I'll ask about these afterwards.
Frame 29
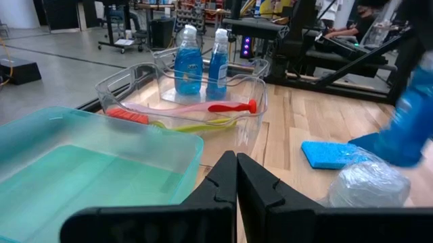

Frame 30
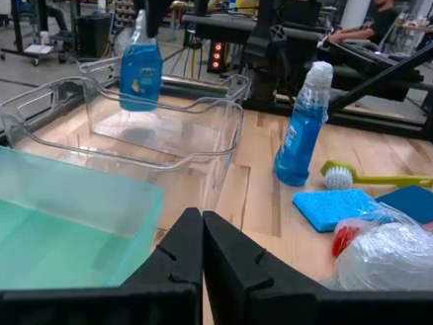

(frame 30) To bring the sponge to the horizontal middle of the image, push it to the left.
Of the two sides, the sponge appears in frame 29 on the right.
